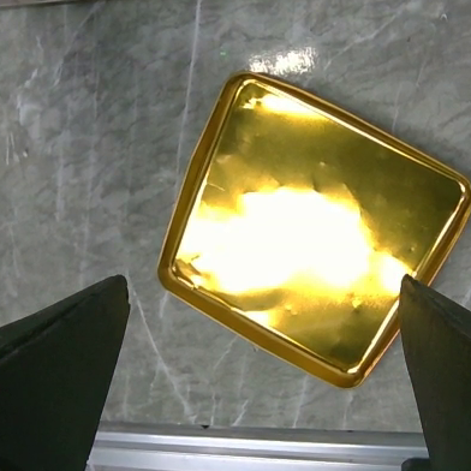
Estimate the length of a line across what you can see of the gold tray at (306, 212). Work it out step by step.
Physical span ≈ 17.8 cm
Opposite edges: (248, 337), (362, 122)
Span in the image = √((362 - 248)² + (337 - 122)²) = 243 px
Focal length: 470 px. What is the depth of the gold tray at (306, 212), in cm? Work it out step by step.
Depth = focal length × physical span / span in the image = 470 × 17.8 / 243 = 34.4 cm
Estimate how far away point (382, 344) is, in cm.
33.5
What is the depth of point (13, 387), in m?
0.086
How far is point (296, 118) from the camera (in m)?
0.309
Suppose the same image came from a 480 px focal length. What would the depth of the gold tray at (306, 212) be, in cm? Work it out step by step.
Depth = focal length × physical span / span in the image = 480 × 17.8 / 243 = 35.2 cm
